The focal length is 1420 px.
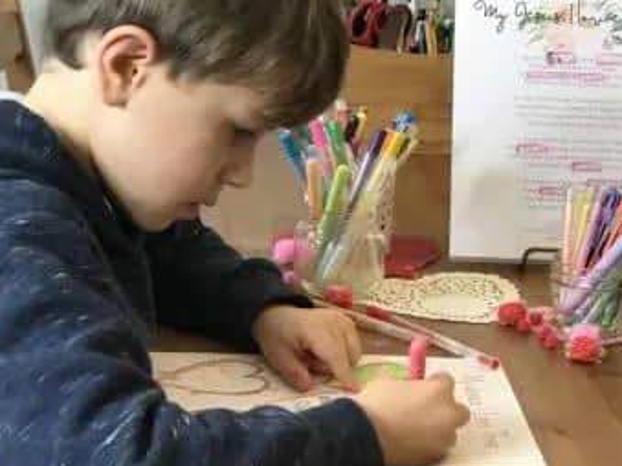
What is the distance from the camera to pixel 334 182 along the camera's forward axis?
125cm

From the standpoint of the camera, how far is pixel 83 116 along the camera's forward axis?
0.98 meters

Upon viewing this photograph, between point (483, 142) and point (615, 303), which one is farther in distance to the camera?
point (483, 142)

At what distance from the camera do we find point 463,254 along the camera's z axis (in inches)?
52.9

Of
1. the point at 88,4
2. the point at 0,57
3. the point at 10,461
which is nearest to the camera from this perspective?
the point at 10,461

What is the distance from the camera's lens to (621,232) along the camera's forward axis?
1.16m

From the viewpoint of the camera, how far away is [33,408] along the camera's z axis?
2.58ft

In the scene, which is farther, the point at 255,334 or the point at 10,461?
the point at 255,334

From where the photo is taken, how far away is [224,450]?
806 mm

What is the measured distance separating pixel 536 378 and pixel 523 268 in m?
0.29

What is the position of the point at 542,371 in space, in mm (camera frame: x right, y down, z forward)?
(177, 106, 1077)

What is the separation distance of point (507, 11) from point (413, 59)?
0.96ft

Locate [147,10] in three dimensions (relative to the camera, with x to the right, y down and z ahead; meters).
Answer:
(-0.10, -0.14, 0.92)

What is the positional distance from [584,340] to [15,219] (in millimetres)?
460

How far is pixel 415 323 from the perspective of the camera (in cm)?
117

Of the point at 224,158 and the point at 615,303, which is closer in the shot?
the point at 224,158

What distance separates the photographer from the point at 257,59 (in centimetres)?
91

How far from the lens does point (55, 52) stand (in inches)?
39.6

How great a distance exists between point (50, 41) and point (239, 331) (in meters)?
0.27

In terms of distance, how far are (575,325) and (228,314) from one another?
280 millimetres

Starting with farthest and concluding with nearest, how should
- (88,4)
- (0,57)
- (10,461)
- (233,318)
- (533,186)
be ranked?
(0,57) → (533,186) → (233,318) → (88,4) → (10,461)

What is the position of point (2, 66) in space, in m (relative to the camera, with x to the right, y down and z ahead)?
(-0.35, -0.19, 1.64)

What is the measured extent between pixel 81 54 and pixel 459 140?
50 cm
